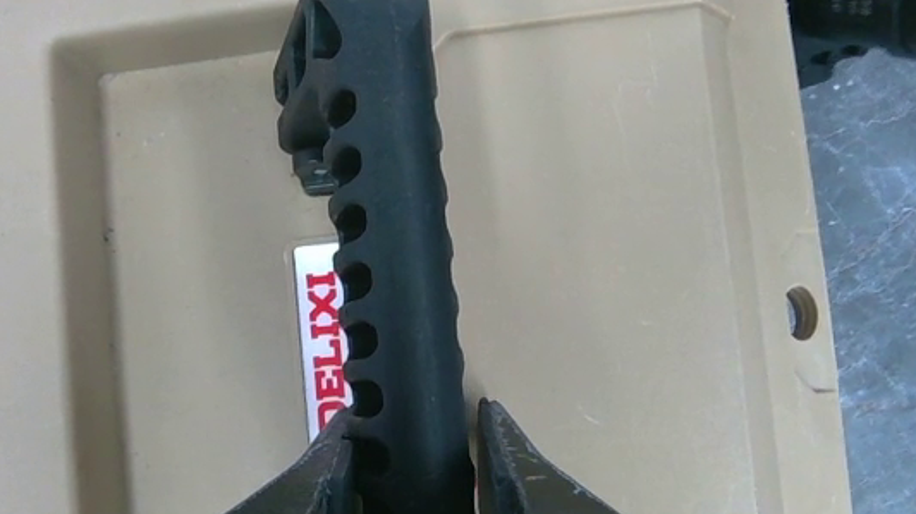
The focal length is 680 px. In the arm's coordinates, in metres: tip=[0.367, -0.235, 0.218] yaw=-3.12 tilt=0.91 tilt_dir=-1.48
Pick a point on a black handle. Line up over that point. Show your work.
Black handle: pixel (375, 179)
Where the gripper would land: (427, 424)
Error right in the picture ≈ -0.009 m
Error up in the picture ≈ 0.049 m
Picture right, in the arm's axes = (cos(yaw), sin(yaw)) = (cos(-3.12), sin(-3.12)) = (-1.000, -0.022)
Picture up, in the arm's axes = (-sin(yaw), cos(yaw)) = (0.022, -1.000)
Move = error right × picture right + error up × picture up = -0.009 × (-1.000, -0.022) + 0.049 × (0.022, -1.000) = (0.010, -0.049) m
Goal = tip + move = (0.367, -0.235) + (0.010, -0.049) = (0.377, -0.284) m
Distance to move = √(0.010² + (-0.049)²) = 0.050 m
Lined up before moving (within 0.02 m)? 0.050 ≥ 0.02, so no
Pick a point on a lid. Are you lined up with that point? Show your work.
Lid: pixel (616, 265)
Where the gripper would land: (427, 424)
Error right in the picture ≈ 0.043 m
Error up in the picture ≈ 0.036 m
Picture right, in the arm's axes = (cos(yaw), sin(yaw)) = (cos(-3.12), sin(-3.12)) = (-1.000, -0.022)
Picture up, in the arm's axes = (-sin(yaw), cos(yaw)) = (0.022, -1.000)
Move = error right × picture right + error up × picture up = 0.043 × (-1.000, -0.022) + 0.036 × (0.022, -1.000) = (-0.042, -0.037) m
Goal = tip + move = (0.367, -0.235) + (-0.042, -0.037) = (0.325, -0.272) m
Distance to move = √((-0.042)² + (-0.037)²) = 0.056 m
Lined up (within 0.02 m)? 0.056 ≥ 0.02, so no
